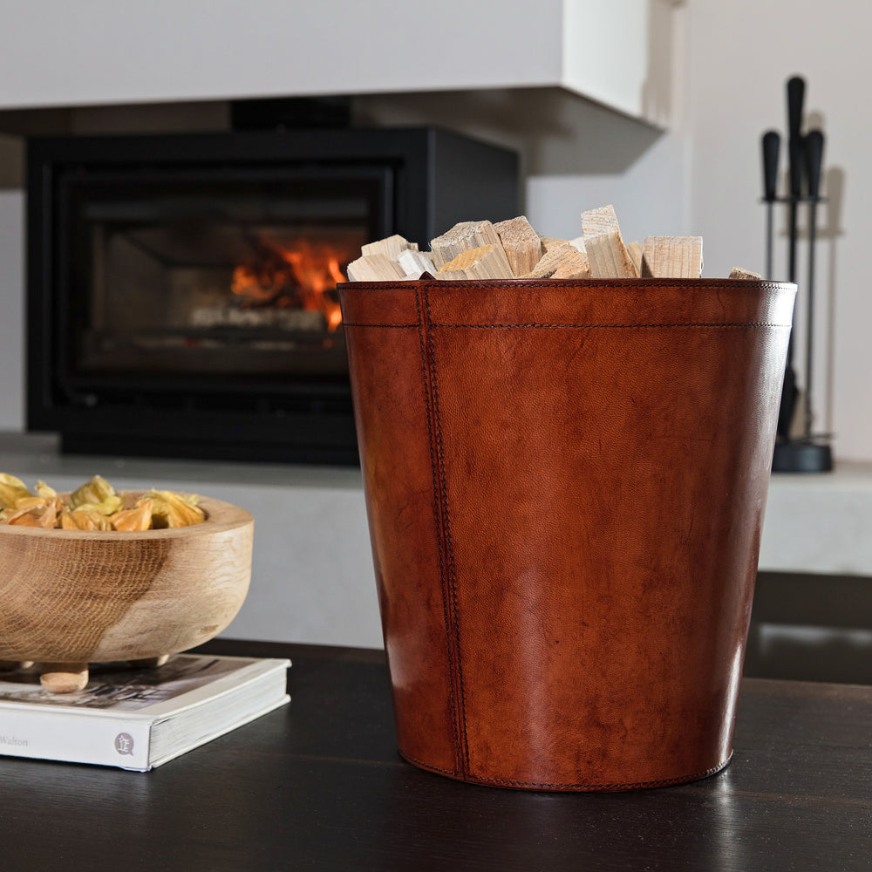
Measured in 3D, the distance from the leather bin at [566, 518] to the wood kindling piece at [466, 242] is 0.20m.
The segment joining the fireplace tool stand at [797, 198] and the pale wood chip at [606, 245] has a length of 2.01m.
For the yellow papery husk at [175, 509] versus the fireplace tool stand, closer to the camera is the yellow papery husk.
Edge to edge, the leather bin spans 0.25m.
